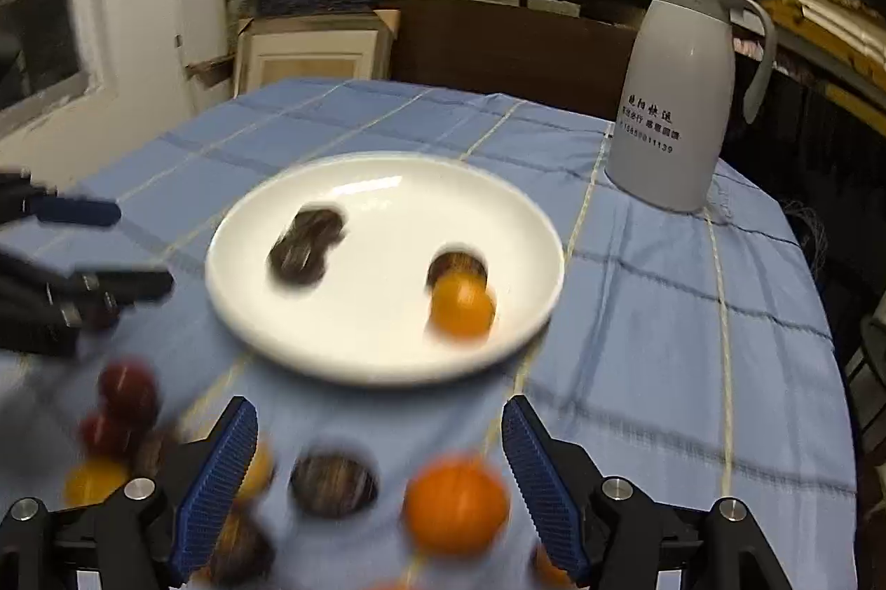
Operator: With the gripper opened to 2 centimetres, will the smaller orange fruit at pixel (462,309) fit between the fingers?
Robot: No.
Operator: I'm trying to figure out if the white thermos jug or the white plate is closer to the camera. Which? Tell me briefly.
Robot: The white plate is closer to the camera.
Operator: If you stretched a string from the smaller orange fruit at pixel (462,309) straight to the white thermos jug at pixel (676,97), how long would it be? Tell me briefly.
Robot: approx 34.7 centimetres
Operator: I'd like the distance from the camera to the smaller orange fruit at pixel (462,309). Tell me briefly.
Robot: It's roughly 25.2 centimetres from the lens.
